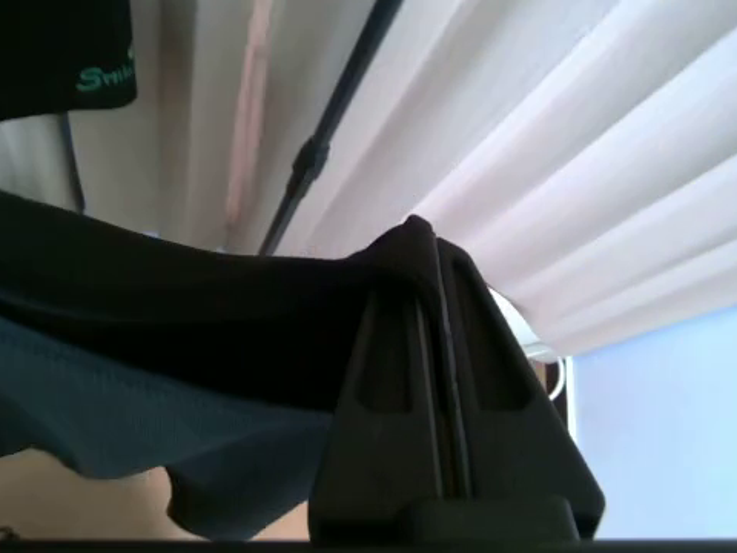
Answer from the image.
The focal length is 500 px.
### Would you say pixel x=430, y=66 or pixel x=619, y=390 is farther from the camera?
That's pixel x=619, y=390.

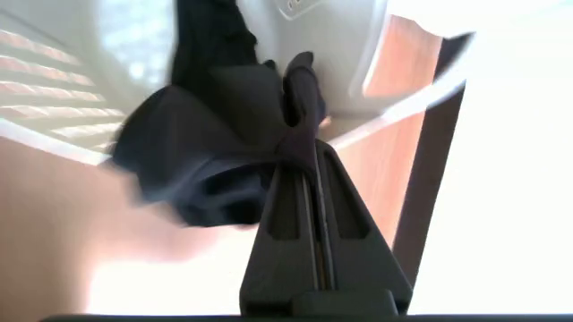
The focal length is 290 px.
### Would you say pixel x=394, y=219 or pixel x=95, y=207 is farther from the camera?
That's pixel x=394, y=219.

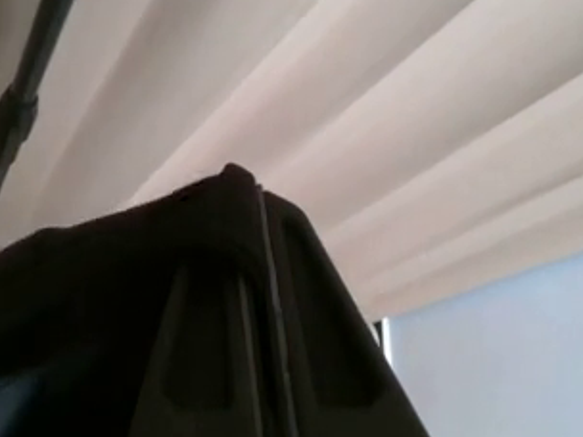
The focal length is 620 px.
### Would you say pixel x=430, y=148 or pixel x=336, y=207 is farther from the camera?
That's pixel x=336, y=207.

